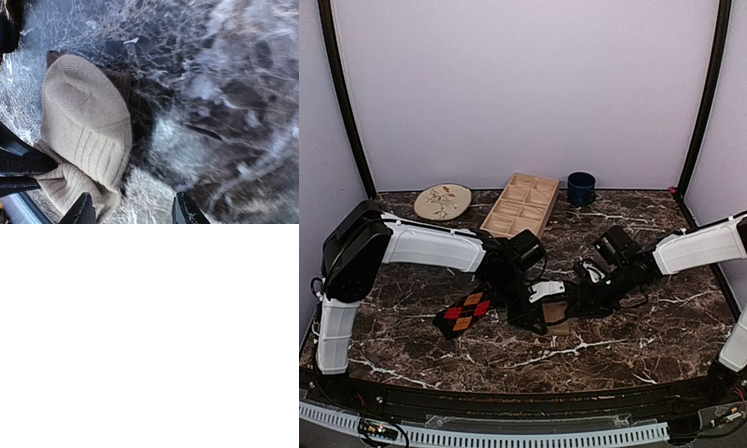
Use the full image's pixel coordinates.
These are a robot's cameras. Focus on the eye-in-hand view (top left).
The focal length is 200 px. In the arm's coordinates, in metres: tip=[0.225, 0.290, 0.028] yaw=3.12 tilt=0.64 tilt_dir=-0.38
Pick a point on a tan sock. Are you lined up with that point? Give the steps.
Tan sock: at (83, 121)
Spot straight below the gripper: (152, 193)
Gap right in the picture ≈ -0.034 m
Gap up in the picture ≈ 0.041 m
Picture right, in the arm's axes = (cos(yaw), sin(yaw)) = (cos(3.12), sin(3.12)) = (-1.000, 0.022)
Picture up, in the arm's axes = (-sin(yaw), cos(yaw)) = (-0.022, -1.000)
Move = gap right * picture right + gap up * picture up = -0.034 * (-1.000, 0.022) + 0.041 * (-0.022, -1.000) = (0.033, -0.042) m
Goal = tip + move = (0.225, 0.290) + (0.033, -0.042) = (0.258, 0.248) m
Distance to move = sqrt(0.033^2 + (-0.042)^2) = 0.053 m
Lined up (within 0.02 m)? 0.053 >= 0.02, so no
